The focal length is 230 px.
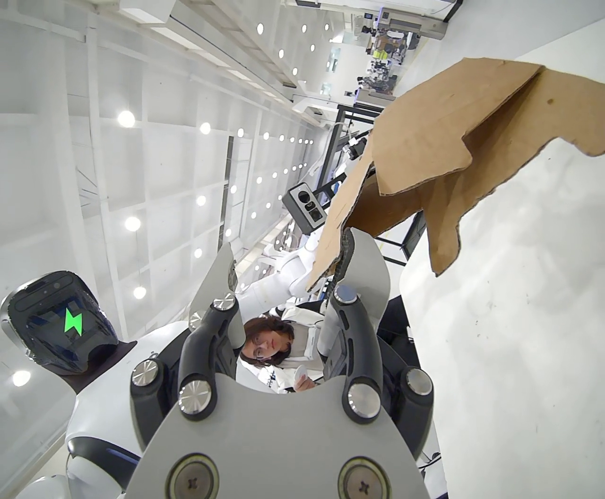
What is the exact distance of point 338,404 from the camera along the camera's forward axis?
0.058 metres

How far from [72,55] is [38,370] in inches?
158.95

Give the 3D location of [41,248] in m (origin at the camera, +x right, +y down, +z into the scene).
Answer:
(-3.060, 0.033, 2.723)

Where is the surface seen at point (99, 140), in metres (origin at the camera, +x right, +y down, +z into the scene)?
(-2.570, -1.459, 3.031)

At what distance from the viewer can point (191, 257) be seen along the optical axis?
498.3 centimetres

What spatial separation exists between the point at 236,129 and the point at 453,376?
227.13 inches

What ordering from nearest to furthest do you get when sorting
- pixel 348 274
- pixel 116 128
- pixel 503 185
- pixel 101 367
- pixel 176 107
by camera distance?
pixel 348 274 < pixel 503 185 < pixel 101 367 < pixel 116 128 < pixel 176 107

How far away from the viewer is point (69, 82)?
2549mm

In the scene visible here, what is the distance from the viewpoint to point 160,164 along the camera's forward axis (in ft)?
12.752

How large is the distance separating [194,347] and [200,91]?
5201mm

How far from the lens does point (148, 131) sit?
3.565 metres

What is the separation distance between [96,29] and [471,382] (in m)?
4.444

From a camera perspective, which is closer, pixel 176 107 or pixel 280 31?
pixel 176 107

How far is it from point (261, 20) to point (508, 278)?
5716 millimetres

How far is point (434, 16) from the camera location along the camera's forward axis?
2.794 metres

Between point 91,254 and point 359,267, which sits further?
point 91,254

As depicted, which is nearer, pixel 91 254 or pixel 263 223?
pixel 91 254

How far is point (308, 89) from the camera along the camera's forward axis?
19.278 ft

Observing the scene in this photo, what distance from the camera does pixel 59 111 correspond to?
8.171 ft

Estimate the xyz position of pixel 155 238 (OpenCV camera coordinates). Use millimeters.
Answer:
(-2422, -112, 4187)

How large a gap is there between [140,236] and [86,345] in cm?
409.8

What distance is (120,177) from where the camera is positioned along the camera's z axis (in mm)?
3419

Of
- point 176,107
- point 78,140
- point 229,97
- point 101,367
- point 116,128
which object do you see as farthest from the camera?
point 229,97
